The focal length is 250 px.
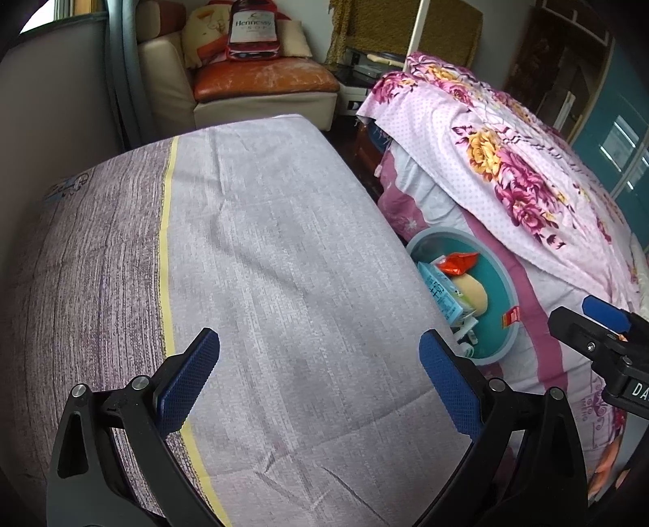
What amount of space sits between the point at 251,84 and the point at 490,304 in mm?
1089

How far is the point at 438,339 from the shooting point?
98 millimetres

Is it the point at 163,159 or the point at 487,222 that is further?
the point at 487,222

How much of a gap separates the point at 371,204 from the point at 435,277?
0.538ft

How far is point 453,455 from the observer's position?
152 millimetres

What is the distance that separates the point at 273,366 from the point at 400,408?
114 millimetres

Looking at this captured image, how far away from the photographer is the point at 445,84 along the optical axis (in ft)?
1.701

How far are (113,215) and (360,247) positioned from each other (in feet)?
1.073

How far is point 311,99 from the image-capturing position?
927 millimetres

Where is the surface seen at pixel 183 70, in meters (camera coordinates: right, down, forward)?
(-0.521, -0.756, 0.645)

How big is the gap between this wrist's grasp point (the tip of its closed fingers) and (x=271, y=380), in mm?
85

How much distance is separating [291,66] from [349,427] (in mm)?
1295

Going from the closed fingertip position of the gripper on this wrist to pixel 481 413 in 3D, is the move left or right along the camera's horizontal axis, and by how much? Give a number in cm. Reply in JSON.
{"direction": "right", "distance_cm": 5.2}

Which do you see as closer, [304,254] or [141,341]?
[141,341]

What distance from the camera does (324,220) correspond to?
28.0 cm

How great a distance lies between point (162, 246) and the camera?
0.233 meters

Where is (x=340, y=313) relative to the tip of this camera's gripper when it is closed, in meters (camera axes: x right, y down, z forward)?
(0.021, 0.010, 0.090)

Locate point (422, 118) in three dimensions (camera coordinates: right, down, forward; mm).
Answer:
(256, -356, 496)

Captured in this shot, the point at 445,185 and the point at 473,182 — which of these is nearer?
the point at 473,182

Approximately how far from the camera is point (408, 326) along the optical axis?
0.221 meters

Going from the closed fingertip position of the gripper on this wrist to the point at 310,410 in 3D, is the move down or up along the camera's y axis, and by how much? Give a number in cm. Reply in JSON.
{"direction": "down", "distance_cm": 8.0}

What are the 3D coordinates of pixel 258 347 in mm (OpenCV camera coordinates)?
(-49, 69, 195)

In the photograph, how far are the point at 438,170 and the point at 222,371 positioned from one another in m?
0.544

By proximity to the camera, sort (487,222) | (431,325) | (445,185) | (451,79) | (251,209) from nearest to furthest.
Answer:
(431,325) < (251,209) < (487,222) < (445,185) < (451,79)

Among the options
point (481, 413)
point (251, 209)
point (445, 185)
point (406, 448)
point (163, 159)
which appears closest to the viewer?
point (481, 413)

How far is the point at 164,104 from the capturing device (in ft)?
2.315

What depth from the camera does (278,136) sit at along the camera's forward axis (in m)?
0.372
